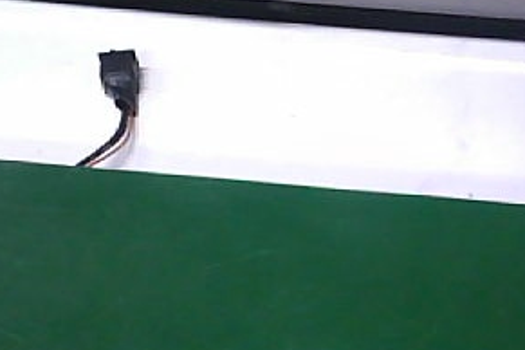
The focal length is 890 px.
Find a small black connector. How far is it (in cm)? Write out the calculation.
Position in the image: (121, 74)
Edge pixels: (120, 51), (120, 109)
Apparent size = 109 - 51 = 58 px
True size: about 3.3 cm
Depth = focal length * true size / apparent size = 890 * 3.3 / 58 = 50.6 cm
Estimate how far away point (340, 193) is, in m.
0.368
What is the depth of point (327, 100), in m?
0.494
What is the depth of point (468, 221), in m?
0.359
